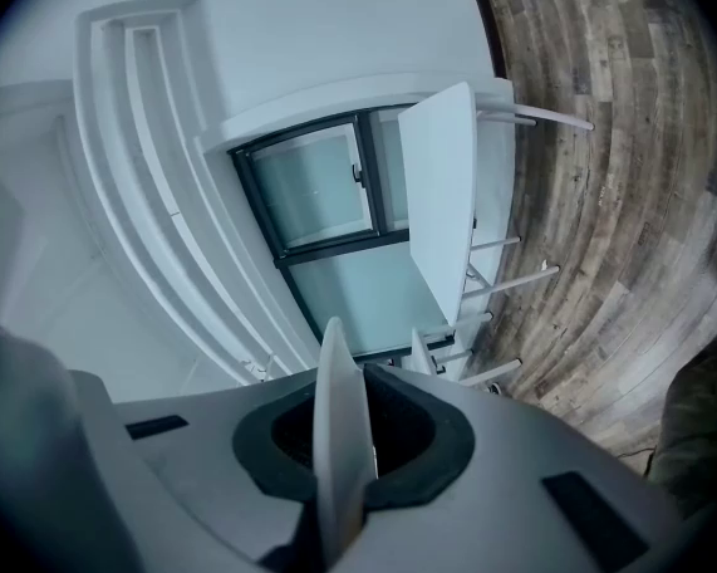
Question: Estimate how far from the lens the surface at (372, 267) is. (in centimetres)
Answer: 164.7

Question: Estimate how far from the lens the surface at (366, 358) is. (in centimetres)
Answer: 244.1

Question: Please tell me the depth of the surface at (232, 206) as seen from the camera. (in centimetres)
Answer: 99.7

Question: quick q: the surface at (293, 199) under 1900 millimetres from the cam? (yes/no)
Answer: Yes

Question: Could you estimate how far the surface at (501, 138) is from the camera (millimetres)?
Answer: 763

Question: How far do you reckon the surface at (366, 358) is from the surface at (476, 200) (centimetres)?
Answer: 216.7

